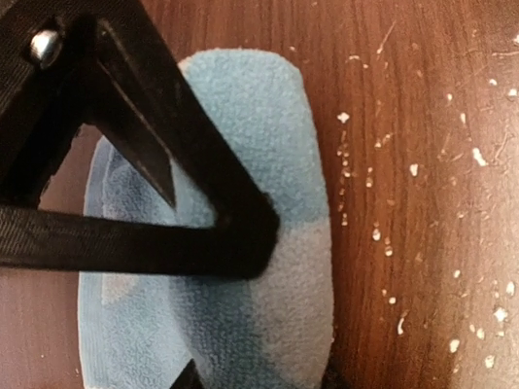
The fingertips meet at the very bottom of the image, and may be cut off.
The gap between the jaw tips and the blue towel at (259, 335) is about 1.2 inches.
